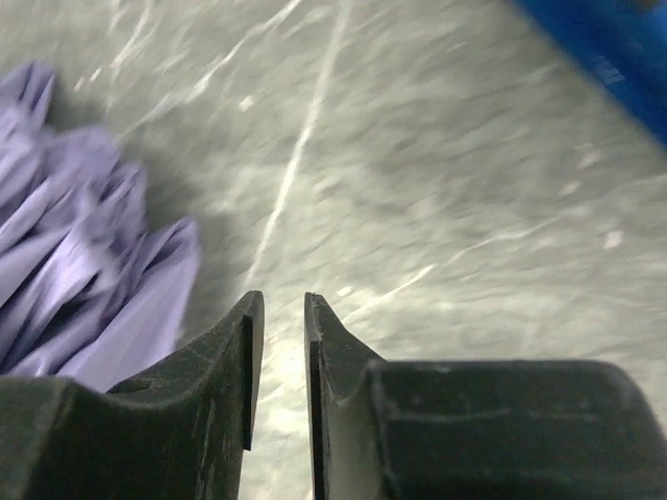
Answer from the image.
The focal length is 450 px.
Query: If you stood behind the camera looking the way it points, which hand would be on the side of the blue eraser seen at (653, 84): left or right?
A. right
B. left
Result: A
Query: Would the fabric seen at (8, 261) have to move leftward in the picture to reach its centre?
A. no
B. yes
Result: A
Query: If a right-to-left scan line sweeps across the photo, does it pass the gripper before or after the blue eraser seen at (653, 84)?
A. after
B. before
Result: A
